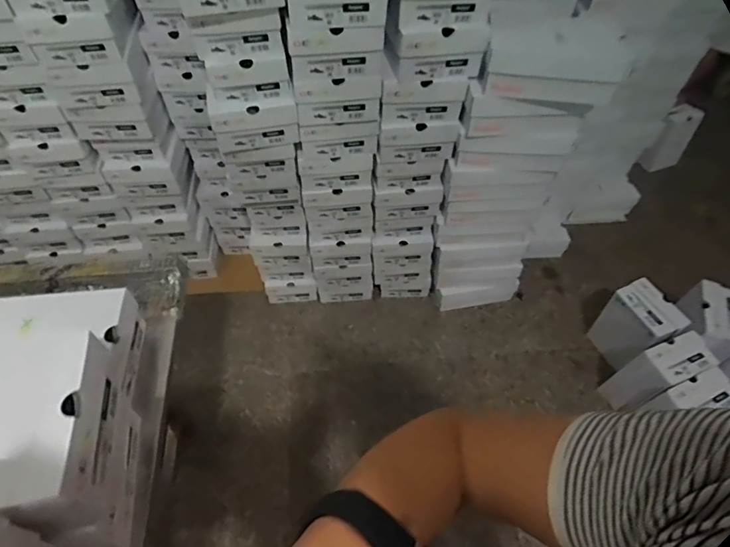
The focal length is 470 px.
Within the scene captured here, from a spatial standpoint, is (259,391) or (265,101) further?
(259,391)

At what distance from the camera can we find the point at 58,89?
1.112 m

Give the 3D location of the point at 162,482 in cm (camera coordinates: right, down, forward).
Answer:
(-53.1, 54.7, 121.9)

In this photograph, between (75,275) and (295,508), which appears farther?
(295,508)

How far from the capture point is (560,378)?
58.92 inches

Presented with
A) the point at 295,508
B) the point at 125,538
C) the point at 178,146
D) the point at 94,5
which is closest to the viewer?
the point at 125,538

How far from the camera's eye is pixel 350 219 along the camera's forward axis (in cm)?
136.1

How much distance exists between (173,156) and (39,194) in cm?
38.6

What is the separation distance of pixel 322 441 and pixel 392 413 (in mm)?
229

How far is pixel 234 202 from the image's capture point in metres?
1.595

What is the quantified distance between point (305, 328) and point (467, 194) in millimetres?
714

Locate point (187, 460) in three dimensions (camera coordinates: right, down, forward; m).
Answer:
(-0.497, 0.523, 1.304)

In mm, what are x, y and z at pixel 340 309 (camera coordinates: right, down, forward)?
(-88, 128, 1644)

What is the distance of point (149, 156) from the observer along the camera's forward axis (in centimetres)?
132.2

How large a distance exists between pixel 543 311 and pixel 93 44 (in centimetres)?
151.6

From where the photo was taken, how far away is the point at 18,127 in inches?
46.75

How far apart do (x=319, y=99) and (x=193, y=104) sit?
19.45 inches

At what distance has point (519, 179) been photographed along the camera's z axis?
1.202 metres

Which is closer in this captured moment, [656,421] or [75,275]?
[656,421]

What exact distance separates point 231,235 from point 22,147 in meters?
0.659

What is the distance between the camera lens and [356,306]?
164.5 cm

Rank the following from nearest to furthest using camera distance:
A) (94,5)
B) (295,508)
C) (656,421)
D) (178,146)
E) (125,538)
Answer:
(656,421), (125,538), (94,5), (295,508), (178,146)

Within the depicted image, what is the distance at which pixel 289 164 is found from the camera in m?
1.185
